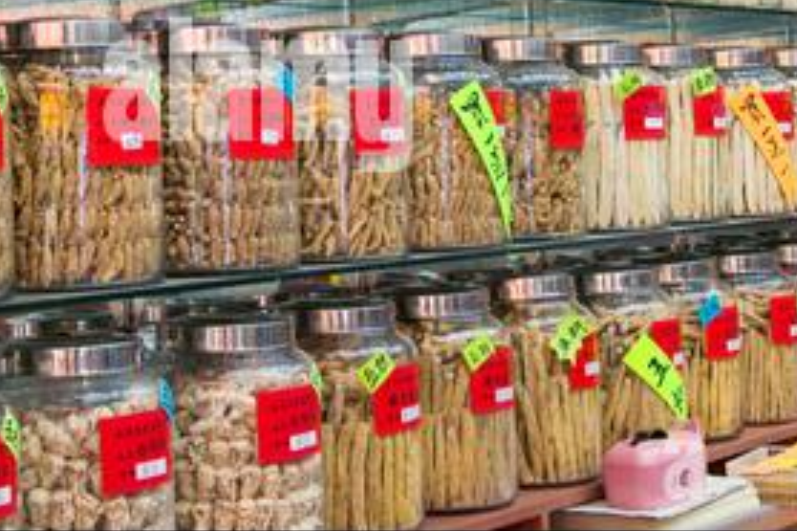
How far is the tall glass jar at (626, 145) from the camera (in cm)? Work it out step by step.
Endpoints: (615, 41), (633, 228)
Physical size ≈ 25.4 cm
Size in pixels = sqrt((633 - 615)^2 + (228 - 41)^2) = 188 px
Focal length ≈ 1960 px
Depth = focal length * physical size / size in pixels = 1960 * 25.4 / 188 = 264.8 cm
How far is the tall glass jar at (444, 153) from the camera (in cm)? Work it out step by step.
Endpoints: (439, 32), (464, 247)
Physical size ≈ 25.3 cm
Size in pixels = sqrt((464 - 439)^2 + (247 - 32)^2) = 216 px
Depth = focal length * physical size / size in pixels = 1960 * 25.3 / 216 = 229.6 cm
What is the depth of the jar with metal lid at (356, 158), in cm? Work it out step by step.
Endpoints: (345, 26), (362, 258)
Physical size ≈ 25.5 cm
Size in pixels = sqrt((362 - 345)^2 + (258 - 26)^2) = 233 px
Depth = focal length * physical size / size in pixels = 1960 * 25.5 / 233 = 214.5 cm
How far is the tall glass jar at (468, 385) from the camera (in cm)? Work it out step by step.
Endpoints: (452, 286), (479, 510)
Physical size ≈ 26.3 cm
Size in pixels = sqrt((479 - 452)^2 + (510 - 286)^2) = 226 px
Depth = focal length * physical size / size in pixels = 1960 * 26.3 / 226 = 228.1 cm
